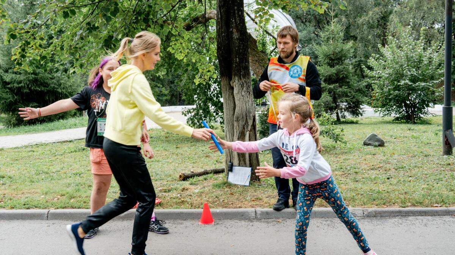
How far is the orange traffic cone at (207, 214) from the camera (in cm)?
482.0
